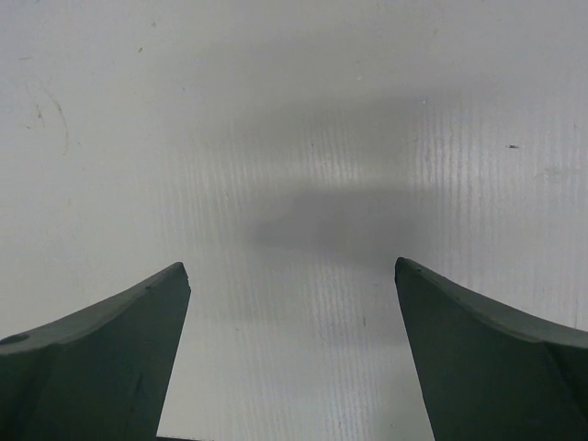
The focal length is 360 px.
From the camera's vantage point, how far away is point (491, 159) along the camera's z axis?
0.176 metres

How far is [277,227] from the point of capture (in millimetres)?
209

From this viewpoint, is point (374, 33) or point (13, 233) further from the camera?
point (13, 233)

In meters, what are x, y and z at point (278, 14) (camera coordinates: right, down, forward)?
(-0.009, -0.114, 0.191)

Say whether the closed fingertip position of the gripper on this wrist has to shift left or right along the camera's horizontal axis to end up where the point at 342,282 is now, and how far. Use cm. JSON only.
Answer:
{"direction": "right", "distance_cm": 2.8}

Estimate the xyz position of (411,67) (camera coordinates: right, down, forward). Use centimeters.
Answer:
(5.8, -7.9, 17.9)

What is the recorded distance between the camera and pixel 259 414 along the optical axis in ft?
0.770

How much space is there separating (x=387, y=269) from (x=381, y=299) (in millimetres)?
18

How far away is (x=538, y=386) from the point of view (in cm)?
6.2

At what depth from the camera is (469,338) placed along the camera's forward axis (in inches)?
3.40

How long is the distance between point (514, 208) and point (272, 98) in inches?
5.47

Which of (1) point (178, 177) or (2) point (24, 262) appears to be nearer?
(1) point (178, 177)

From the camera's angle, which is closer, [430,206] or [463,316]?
[463,316]

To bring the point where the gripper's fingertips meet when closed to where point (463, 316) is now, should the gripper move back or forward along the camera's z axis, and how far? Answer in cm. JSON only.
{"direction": "back", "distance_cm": 6.0}

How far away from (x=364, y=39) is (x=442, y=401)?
16.8cm

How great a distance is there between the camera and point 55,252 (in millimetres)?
250

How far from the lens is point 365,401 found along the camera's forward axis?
217 mm

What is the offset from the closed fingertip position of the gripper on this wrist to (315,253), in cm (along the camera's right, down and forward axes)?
(1.3, -0.1, 5.7)

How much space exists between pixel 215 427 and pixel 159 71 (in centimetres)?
23.7

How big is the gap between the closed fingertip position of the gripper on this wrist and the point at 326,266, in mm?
60

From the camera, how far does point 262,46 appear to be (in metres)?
0.196

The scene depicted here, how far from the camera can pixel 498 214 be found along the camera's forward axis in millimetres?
179

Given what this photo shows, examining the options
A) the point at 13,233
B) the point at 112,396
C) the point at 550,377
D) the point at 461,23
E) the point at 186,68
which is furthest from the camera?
the point at 13,233

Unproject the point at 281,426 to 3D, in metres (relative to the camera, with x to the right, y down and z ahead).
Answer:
(-0.010, 0.134, 0.233)

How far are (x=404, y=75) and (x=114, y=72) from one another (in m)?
0.174

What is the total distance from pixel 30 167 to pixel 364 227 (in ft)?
0.754

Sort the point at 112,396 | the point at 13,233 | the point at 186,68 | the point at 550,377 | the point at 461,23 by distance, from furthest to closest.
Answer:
1. the point at 13,233
2. the point at 186,68
3. the point at 461,23
4. the point at 112,396
5. the point at 550,377
